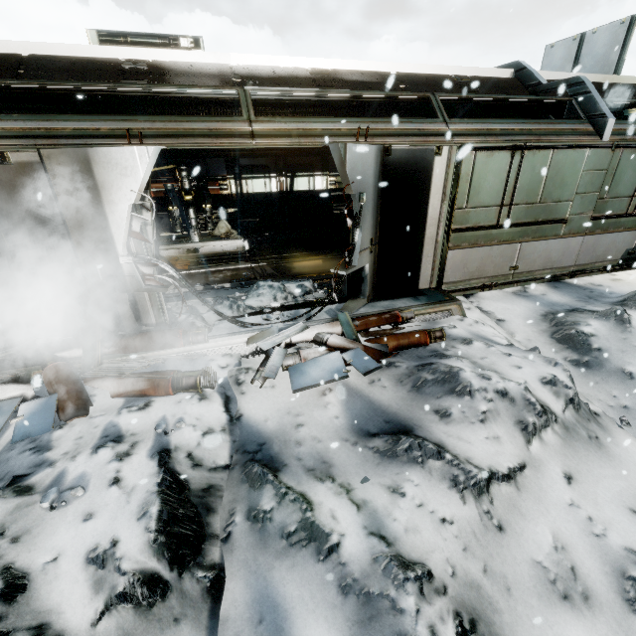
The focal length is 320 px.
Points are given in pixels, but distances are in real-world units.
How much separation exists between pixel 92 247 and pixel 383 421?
14.9 ft

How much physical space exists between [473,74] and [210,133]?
23.9ft

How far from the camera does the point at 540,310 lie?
631cm

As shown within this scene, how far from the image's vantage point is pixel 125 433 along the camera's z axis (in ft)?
11.4

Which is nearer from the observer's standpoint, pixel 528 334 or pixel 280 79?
pixel 528 334

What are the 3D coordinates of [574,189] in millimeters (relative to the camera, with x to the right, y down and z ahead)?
(5339, -2675, 6609)

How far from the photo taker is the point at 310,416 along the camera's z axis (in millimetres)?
4023

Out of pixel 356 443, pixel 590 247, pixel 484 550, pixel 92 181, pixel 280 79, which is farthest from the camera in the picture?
pixel 590 247

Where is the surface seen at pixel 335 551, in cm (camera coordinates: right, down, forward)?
(14, 186, 254)

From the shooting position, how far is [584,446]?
369 cm

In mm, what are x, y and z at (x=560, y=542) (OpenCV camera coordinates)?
(2185, 2015, 2859)

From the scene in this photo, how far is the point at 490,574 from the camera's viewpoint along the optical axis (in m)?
2.64

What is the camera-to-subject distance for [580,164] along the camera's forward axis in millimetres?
6391

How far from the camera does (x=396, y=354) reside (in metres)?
4.92

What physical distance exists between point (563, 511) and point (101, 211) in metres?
6.24

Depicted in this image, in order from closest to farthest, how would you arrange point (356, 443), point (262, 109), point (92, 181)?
point (356, 443) < point (92, 181) < point (262, 109)

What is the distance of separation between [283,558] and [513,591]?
1899mm

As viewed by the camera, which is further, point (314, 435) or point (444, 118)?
point (444, 118)

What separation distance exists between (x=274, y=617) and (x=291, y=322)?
12.5 feet

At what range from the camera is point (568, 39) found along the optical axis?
43.9 ft

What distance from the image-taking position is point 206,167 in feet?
38.8

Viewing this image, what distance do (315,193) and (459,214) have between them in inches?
331

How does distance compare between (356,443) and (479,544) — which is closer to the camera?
(479,544)
